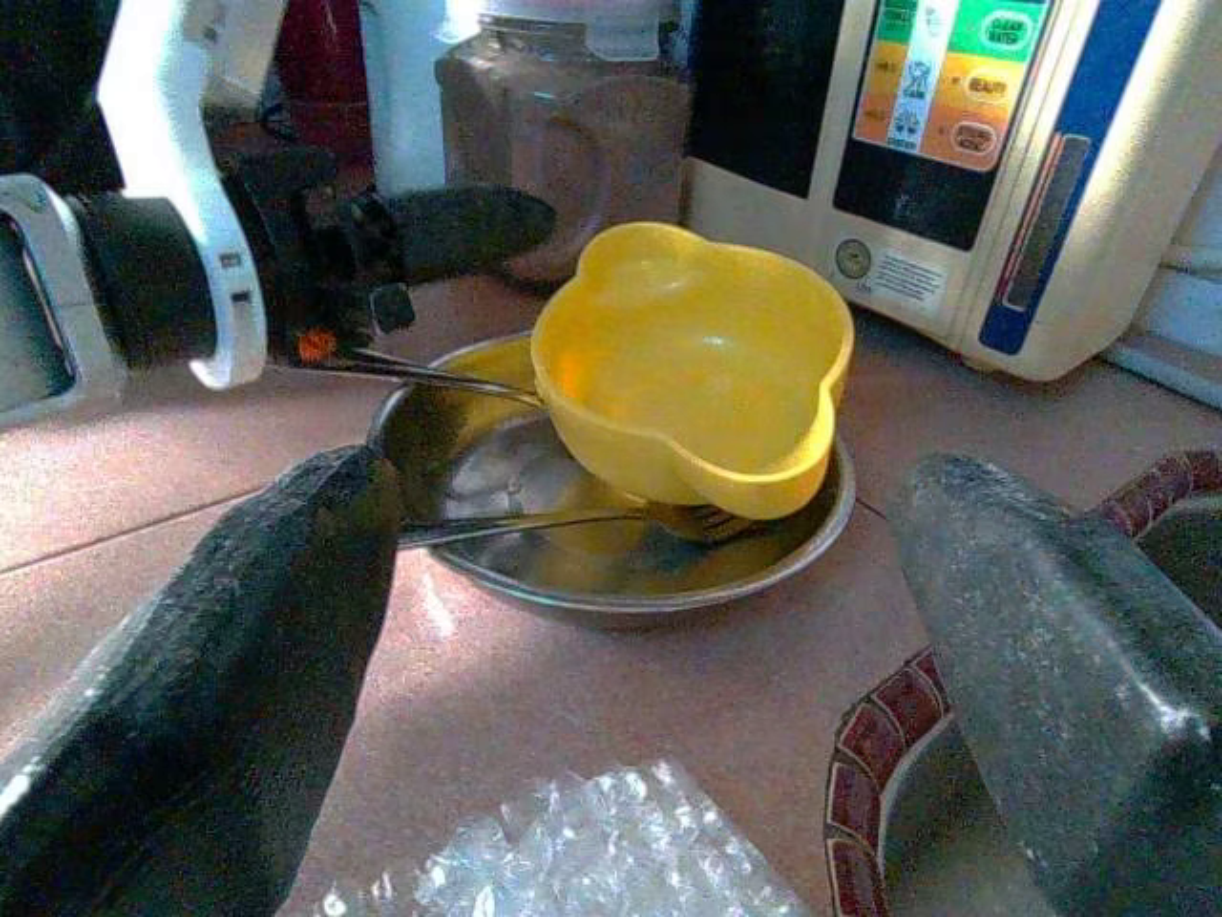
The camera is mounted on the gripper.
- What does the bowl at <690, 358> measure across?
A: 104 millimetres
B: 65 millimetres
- A
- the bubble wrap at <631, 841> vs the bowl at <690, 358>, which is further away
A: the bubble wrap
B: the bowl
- B
